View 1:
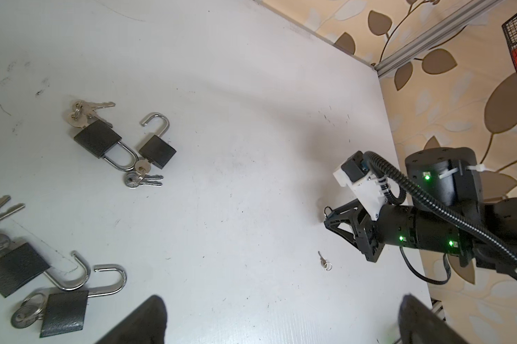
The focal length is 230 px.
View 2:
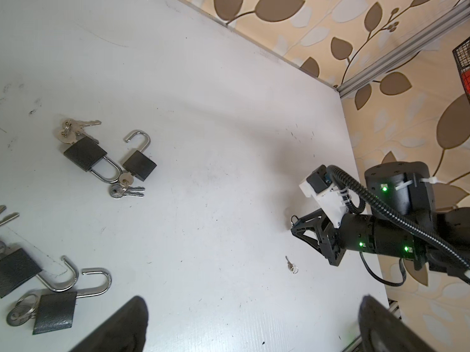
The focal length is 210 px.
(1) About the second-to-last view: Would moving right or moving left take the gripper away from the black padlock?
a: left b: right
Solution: b
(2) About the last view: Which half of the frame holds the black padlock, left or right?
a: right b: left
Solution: b
